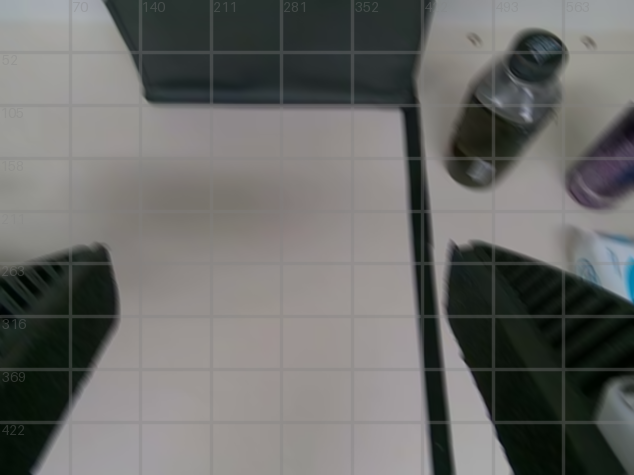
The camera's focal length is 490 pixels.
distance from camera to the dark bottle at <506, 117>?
39.9 centimeters from the camera.
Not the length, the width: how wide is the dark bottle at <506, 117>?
6.9 centimeters or so.
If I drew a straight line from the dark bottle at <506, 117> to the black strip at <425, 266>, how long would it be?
Just about 15.4 centimeters.
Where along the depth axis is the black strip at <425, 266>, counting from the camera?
Approximately 46.5 centimeters.
